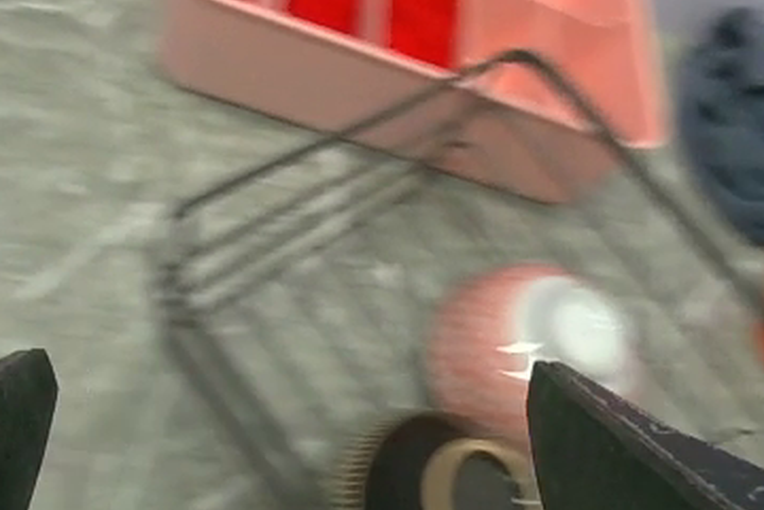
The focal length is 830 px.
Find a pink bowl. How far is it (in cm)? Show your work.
Location: (516, 315)
Endpoints: (431, 396), (614, 305)
Size in pixels = sqrt((614 - 431)^2 + (396 - 305)^2) = 204 px
Physical size: about 10.2 cm
Depth = focal length * physical size / size in pixels = 830 * 10.2 / 204 = 41.5 cm
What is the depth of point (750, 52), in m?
0.630
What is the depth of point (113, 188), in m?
0.437
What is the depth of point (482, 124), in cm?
47.6
